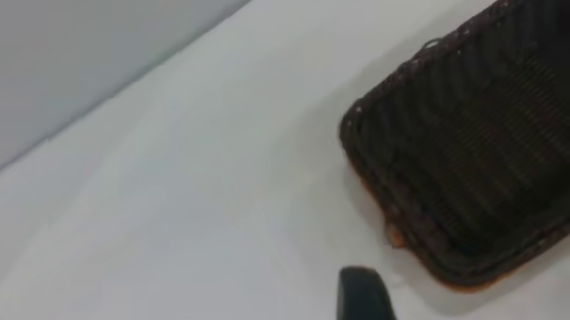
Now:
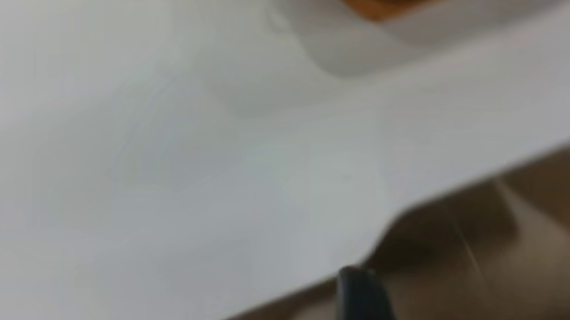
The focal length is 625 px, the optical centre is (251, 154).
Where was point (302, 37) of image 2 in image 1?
[423, 284]
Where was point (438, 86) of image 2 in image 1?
[545, 305]
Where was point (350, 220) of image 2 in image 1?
out of view
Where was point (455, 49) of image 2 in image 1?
[550, 271]
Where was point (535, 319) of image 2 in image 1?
out of view
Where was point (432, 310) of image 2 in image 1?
out of view
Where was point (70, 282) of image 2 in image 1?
out of view
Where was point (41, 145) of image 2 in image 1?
out of view
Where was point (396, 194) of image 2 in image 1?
out of view
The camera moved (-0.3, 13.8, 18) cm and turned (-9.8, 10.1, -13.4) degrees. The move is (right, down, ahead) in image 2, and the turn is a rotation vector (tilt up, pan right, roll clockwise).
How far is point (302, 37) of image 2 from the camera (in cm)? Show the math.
Same point in image 1: (423, 284)
Lens distortion: small
Corrected for the turn = (423, 284) rotated by (9.8, -10.1, 13.4) degrees = (286, 196)
Parallax in y = 196 − 37 = 159 px
Pixels from centre = 196 − 154 = 42 px
Depth = (focal length × move down − pixels from centre × move ahead) ÷ parallax = (625 × 13.8 − 42 × 18) ÷ 159 = (8625 − 756) ÷ 159 = 7869 ÷ 159 = 49.5 cm
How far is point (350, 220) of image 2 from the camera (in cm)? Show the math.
Same point in image 1: out of view, so can't triangulate
Depth ≈ 46.2 cm
